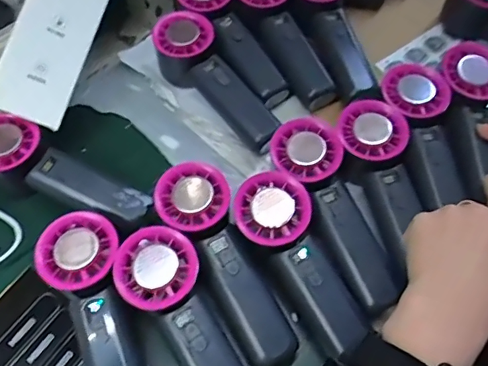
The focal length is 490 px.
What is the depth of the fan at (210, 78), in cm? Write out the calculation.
Endpoints: (164, 15), (257, 150)
Physical size: about 15.3 cm
Size in pixels = sqrt((257 - 164)^2 + (150 - 15)^2) = 164 px
Distance from the camera = focal length * physical size / size in pixels = 490 * 15.3 / 164 = 45.7 cm
